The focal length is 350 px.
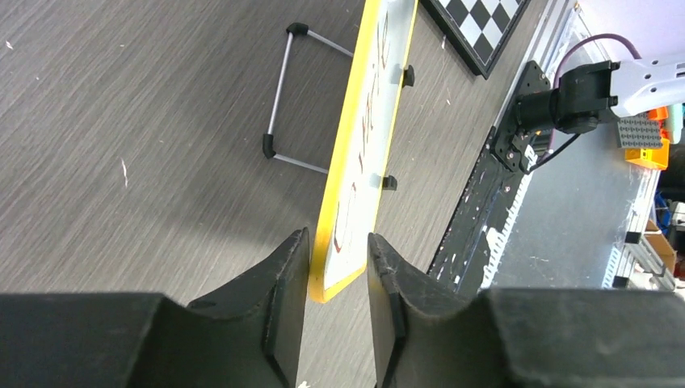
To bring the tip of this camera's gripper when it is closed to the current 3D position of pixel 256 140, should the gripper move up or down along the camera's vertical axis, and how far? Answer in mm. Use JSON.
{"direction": "up", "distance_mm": 77}

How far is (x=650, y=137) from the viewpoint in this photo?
750 millimetres

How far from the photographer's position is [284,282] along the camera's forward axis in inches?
3.53

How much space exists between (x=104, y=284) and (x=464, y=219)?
1.496ft

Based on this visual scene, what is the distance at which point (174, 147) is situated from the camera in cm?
32.9

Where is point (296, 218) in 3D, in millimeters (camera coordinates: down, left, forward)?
(25, 51, 392)

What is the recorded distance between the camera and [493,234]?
22.05 inches

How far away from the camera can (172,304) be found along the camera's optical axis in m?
0.035

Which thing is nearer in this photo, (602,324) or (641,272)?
(602,324)

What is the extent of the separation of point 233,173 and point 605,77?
49.3cm

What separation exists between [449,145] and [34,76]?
18.46 inches

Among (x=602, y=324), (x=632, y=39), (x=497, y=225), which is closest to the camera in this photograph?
(x=602, y=324)

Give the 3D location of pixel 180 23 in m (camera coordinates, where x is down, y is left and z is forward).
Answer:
(-0.166, 0.155, 0.331)

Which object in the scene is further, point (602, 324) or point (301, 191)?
point (301, 191)

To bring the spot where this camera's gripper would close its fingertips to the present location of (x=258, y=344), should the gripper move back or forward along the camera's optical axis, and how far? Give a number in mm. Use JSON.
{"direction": "back", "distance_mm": 92}

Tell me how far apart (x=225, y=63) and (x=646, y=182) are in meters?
1.018

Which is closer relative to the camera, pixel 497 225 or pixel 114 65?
pixel 114 65

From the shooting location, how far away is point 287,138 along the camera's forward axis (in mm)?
386

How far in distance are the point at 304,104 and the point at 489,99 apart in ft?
1.076

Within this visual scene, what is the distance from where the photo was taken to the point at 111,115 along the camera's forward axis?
0.303 meters

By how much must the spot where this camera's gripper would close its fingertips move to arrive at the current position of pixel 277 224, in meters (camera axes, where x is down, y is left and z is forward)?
(0.013, 0.068, 0.230)

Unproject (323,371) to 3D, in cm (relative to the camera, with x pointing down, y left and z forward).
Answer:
(20.6, 2.2, 40.9)

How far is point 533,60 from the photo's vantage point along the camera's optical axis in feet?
2.033

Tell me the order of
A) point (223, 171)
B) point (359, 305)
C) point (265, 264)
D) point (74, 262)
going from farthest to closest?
point (359, 305) > point (223, 171) > point (74, 262) > point (265, 264)

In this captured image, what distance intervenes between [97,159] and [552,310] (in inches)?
13.95

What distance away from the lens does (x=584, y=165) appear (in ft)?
2.316

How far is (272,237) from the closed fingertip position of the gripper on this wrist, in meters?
0.240
